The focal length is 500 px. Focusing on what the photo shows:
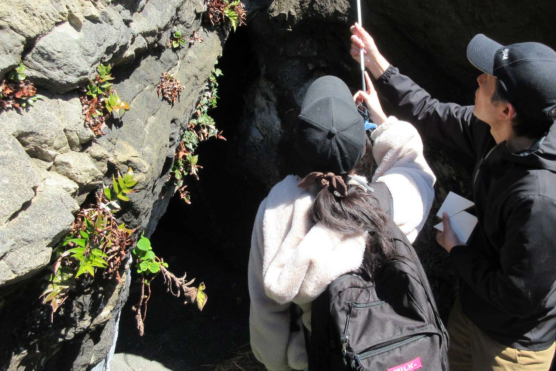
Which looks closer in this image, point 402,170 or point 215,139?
point 402,170

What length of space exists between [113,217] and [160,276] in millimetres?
3258

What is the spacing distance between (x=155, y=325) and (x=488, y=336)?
147 inches

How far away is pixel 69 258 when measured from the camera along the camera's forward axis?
249cm

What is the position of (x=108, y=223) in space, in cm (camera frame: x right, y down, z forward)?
(-88, 19, 267)

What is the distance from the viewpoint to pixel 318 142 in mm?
2056

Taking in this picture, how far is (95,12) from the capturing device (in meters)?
2.43

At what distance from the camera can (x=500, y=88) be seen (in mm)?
2170

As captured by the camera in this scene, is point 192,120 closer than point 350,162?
No

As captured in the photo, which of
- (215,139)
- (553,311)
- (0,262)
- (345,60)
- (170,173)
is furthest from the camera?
(215,139)

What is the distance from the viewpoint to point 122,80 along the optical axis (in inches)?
112

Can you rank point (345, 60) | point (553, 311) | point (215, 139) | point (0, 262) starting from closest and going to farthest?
point (0, 262), point (553, 311), point (345, 60), point (215, 139)

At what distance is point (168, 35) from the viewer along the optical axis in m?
3.14

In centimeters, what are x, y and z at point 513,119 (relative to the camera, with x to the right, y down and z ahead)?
(106, -30, 217)

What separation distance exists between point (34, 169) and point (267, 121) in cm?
289

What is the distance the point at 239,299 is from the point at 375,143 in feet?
11.7

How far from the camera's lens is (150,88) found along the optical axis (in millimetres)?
3028

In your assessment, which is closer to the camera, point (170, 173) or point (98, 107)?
point (98, 107)

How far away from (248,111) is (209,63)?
1423 millimetres

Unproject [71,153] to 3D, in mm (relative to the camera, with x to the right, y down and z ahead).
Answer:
(-987, -158, 2438)

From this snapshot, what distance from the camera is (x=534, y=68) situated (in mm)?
2087

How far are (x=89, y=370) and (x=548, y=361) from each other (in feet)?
9.33

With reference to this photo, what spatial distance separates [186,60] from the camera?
342 centimetres
